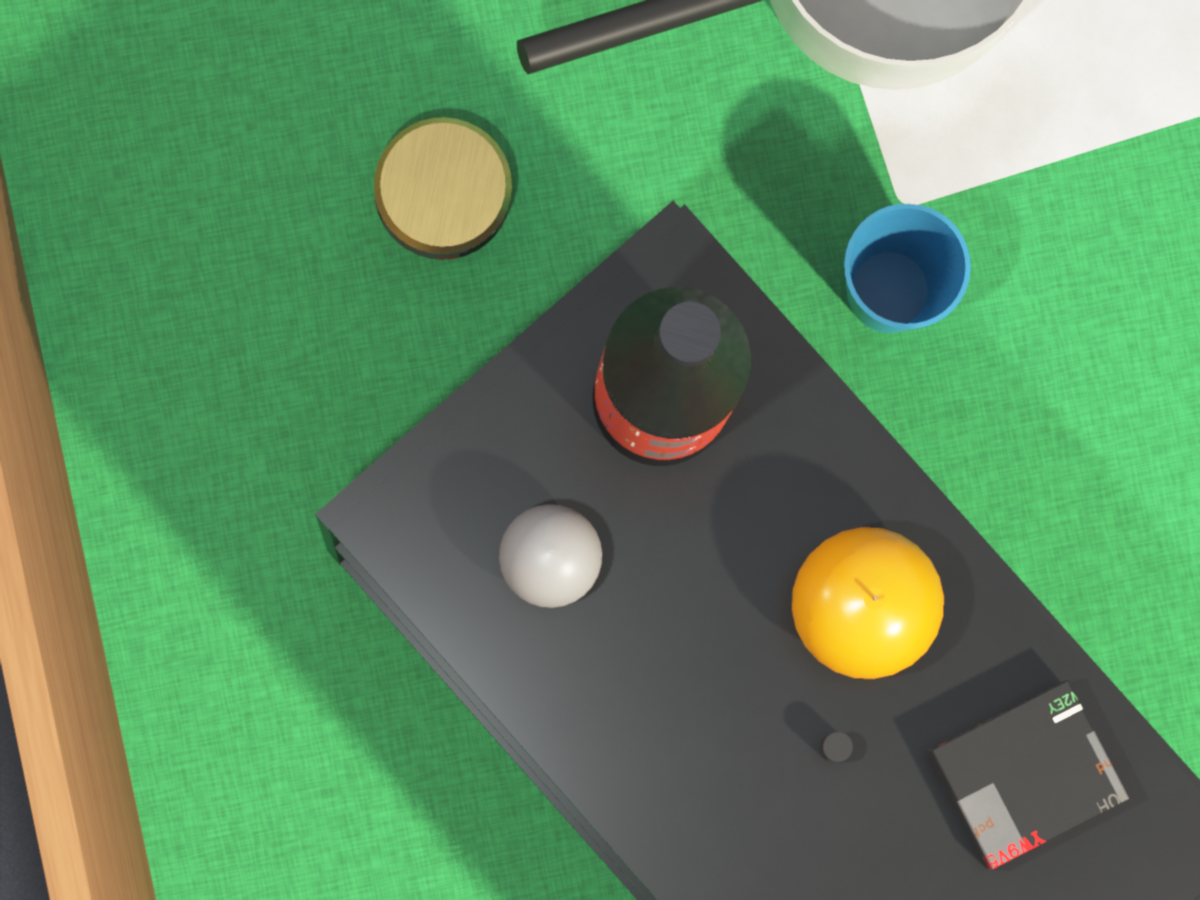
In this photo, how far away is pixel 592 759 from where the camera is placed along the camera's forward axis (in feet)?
8.119

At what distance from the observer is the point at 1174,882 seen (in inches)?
97.62

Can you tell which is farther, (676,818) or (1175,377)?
(1175,377)

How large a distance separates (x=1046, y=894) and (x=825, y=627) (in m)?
0.204

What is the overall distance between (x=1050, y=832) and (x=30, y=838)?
1135 millimetres

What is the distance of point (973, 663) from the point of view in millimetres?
2487

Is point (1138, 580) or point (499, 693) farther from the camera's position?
point (1138, 580)

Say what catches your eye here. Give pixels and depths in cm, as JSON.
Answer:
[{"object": "cap", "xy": [836, 747], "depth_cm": 245.4}, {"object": "box", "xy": [1027, 774], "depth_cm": 245.5}]

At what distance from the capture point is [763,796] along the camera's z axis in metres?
2.476

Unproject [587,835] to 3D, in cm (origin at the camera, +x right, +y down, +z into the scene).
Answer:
(-0.8, 23.6, 273.3)

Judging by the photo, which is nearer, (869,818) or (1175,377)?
(869,818)

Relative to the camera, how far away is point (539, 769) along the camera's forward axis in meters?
2.604

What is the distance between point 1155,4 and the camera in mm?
2808

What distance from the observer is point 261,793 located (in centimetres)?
274.0

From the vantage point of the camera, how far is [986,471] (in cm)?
277.6

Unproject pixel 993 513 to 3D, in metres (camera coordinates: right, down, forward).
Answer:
(0.245, 0.040, 2.773)

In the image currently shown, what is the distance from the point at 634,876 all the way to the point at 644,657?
0.179m

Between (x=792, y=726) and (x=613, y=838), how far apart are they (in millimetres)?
117
